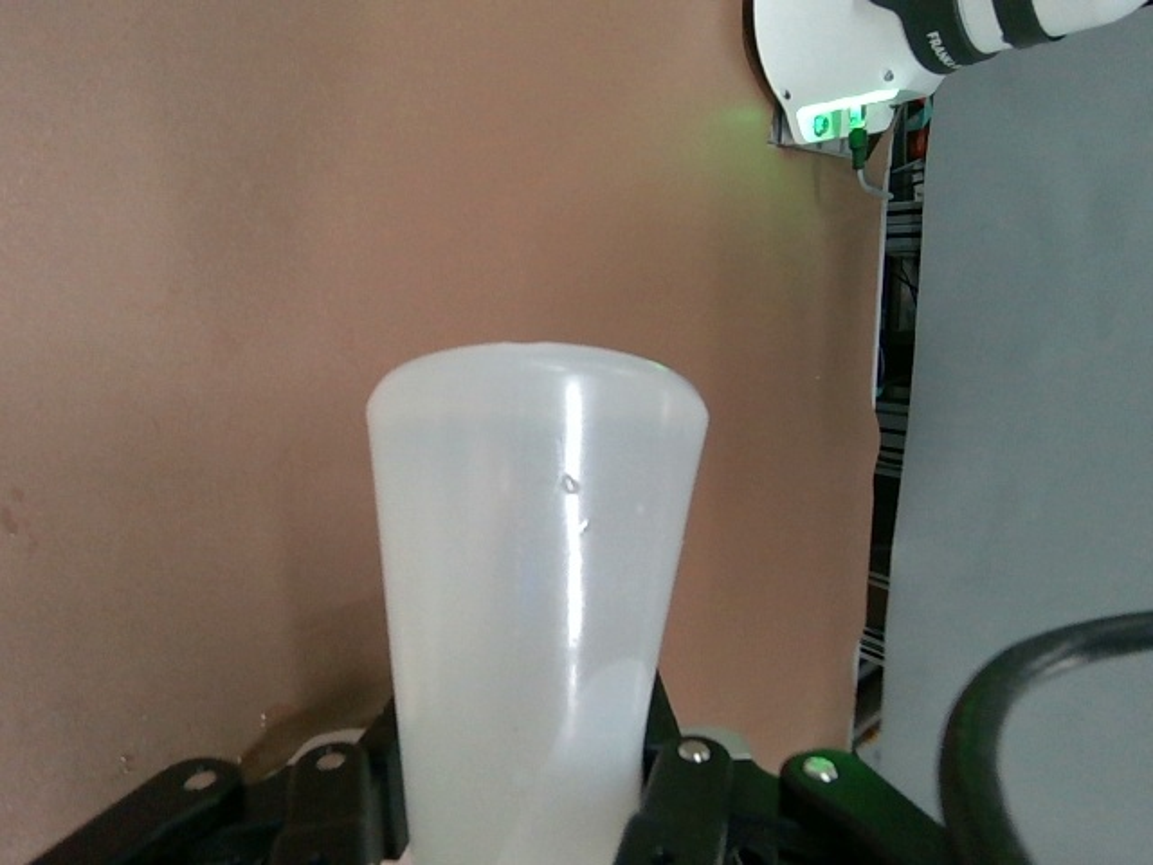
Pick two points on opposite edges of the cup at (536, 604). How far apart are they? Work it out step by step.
Physical size ≈ 5.9 cm
Edge pixels: (386, 604), (667, 604)
Apparent size = 667 − 386 = 281 px
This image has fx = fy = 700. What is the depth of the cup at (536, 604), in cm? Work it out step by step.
Depth = focal length × physical size / apparent size = 700 × 5.9 / 281 = 14.7 cm
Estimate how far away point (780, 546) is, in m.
0.667
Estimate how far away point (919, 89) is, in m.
0.502
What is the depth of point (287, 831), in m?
0.092
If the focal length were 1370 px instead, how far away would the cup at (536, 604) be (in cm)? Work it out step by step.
Depth = focal length × physical size / apparent size = 1370 × 5.9 / 281 = 28.8 cm
